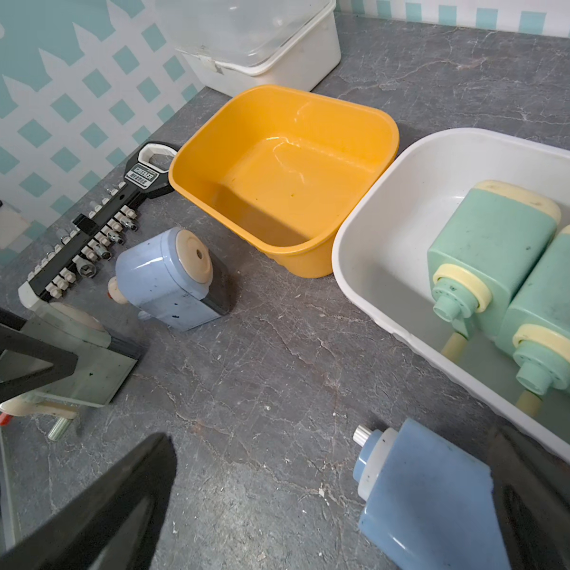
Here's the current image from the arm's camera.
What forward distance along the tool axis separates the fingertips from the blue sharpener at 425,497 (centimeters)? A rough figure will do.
2 cm

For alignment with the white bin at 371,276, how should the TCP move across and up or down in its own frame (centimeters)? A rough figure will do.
right 4 cm, down 4 cm

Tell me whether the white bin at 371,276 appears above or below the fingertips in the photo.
above

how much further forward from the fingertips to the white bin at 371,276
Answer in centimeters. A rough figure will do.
20 cm

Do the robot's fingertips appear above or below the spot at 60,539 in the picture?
above

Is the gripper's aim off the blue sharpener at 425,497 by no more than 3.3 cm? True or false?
false

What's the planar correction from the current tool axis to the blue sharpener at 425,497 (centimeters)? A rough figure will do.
right 4 cm, down 6 cm

